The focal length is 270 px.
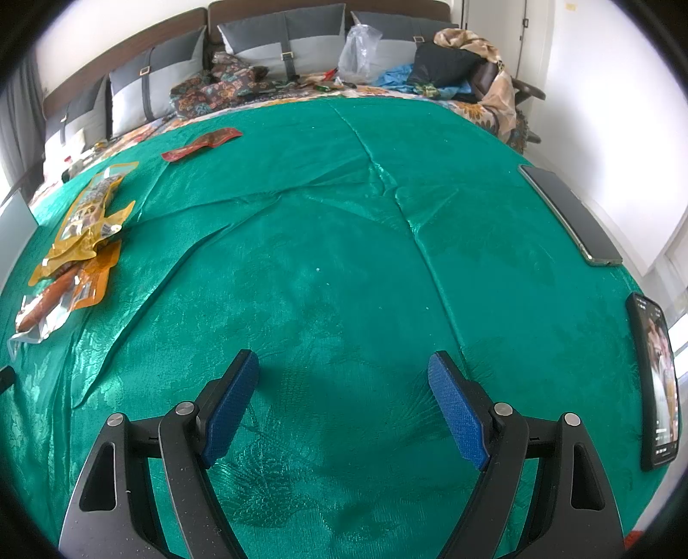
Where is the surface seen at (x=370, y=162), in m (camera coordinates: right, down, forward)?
(0.030, -0.122, 0.242)

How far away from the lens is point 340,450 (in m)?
0.096

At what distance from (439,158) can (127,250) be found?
1.065ft

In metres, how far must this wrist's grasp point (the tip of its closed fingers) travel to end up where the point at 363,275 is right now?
0.051

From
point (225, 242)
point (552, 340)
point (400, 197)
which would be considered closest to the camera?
point (552, 340)

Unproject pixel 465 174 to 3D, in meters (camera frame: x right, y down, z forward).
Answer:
(0.130, -0.115, 0.235)

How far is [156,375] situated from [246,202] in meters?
0.150

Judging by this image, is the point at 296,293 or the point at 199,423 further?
the point at 296,293

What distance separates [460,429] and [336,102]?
0.522 meters

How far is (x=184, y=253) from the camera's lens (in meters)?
0.168

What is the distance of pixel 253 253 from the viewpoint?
0.547 ft

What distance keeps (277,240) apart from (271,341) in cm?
7.4

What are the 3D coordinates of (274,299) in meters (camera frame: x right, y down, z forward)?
(-0.036, 0.007, 0.144)

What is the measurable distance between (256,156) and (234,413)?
26.6 cm

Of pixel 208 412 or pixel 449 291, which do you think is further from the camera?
pixel 449 291

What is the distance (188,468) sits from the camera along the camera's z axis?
4.7 centimetres

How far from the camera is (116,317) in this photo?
0.435 feet

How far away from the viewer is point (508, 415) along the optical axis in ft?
0.213

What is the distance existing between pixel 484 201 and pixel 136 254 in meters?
0.303

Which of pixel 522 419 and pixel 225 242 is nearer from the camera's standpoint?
pixel 522 419

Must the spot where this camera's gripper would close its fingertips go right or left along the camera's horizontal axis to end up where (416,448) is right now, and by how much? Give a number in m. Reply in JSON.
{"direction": "right", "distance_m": 0.032}

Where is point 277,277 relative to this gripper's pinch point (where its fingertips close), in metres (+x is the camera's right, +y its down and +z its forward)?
(-0.038, -0.041, 0.024)

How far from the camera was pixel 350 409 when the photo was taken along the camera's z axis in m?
0.108

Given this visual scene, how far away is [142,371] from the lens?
0.113 meters

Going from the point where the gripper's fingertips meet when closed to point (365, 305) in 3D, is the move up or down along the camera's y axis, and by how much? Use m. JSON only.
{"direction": "up", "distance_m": 0.026}

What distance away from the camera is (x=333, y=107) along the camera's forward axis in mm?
386

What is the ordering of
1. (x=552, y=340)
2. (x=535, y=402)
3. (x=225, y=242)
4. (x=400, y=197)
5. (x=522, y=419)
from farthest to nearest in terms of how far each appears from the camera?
1. (x=400, y=197)
2. (x=225, y=242)
3. (x=552, y=340)
4. (x=535, y=402)
5. (x=522, y=419)
